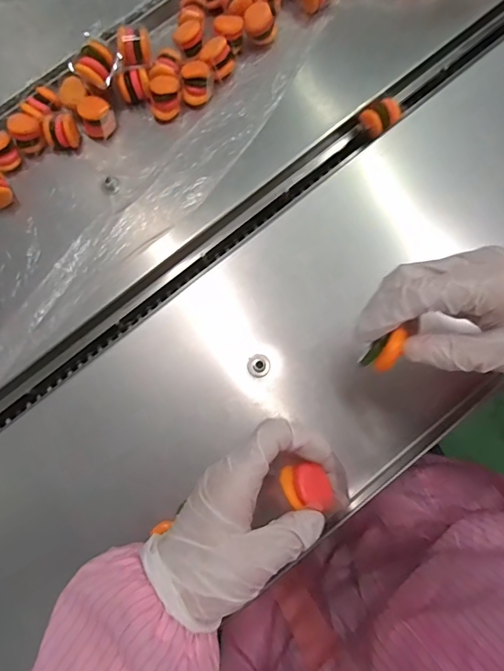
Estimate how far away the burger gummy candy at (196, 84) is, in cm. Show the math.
Opposite edges: (195, 59), (198, 107)
Actual size ≈ 4.8 cm
Apparent size = √((198 - 195)² + (107 - 59)²) = 48 px
Focal length ≈ 420 px
Depth = focal length · actual size / apparent size = 420 · 4.8 / 48 = 42.0 cm
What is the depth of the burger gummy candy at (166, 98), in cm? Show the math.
Opposite edges: (163, 74), (164, 123)
Actual size ≈ 4.9 cm
Apparent size = √((164 - 163)² + (123 - 74)²) = 49 px
Depth = focal length · actual size / apparent size = 420 · 4.9 / 49 = 42.0 cm
